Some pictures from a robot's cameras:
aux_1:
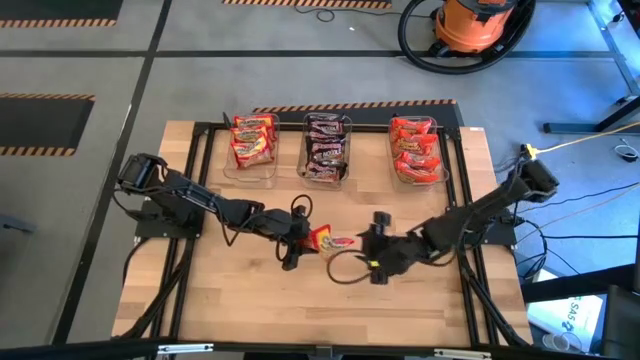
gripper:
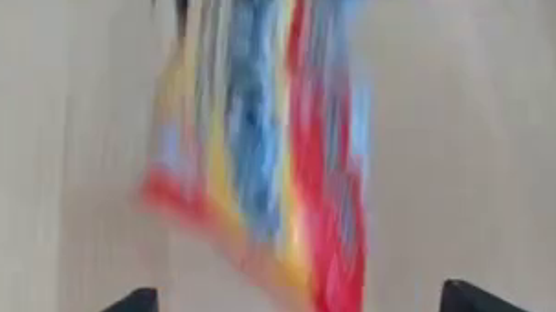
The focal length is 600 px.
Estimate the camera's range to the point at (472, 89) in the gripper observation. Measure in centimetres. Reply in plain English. The point at (472, 89) in the gripper observation lies at roughly 35.1cm from the camera.
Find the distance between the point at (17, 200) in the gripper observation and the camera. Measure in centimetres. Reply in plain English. The point at (17, 200) in the gripper observation appears at a camera distance of 25.4cm.
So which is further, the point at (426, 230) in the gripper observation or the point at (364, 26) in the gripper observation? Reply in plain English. Of the point at (426, 230) in the gripper observation and the point at (364, 26) in the gripper observation, the one sitting further away is the point at (364, 26) in the gripper observation.
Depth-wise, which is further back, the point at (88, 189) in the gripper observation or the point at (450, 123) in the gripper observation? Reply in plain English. Of the point at (88, 189) in the gripper observation and the point at (450, 123) in the gripper observation, the camera is farther from the point at (450, 123) in the gripper observation.
